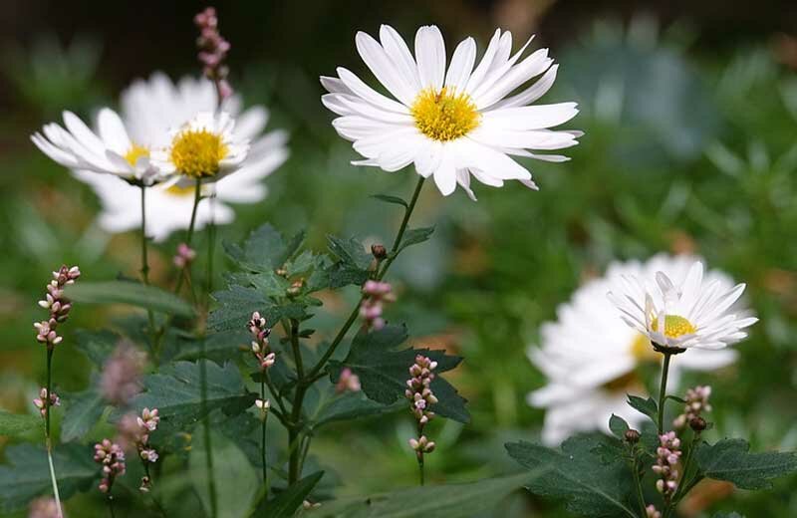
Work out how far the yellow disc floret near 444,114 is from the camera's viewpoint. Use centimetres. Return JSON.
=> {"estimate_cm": 36.4}
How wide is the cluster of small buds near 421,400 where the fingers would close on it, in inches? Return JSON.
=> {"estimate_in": 0.2}
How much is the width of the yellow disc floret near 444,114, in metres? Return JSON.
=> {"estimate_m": 0.016}
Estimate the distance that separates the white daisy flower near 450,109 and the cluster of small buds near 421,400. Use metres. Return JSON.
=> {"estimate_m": 0.072}
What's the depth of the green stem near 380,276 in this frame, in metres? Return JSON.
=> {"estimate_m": 0.348}
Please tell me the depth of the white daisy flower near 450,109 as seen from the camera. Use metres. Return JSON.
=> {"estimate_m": 0.367}
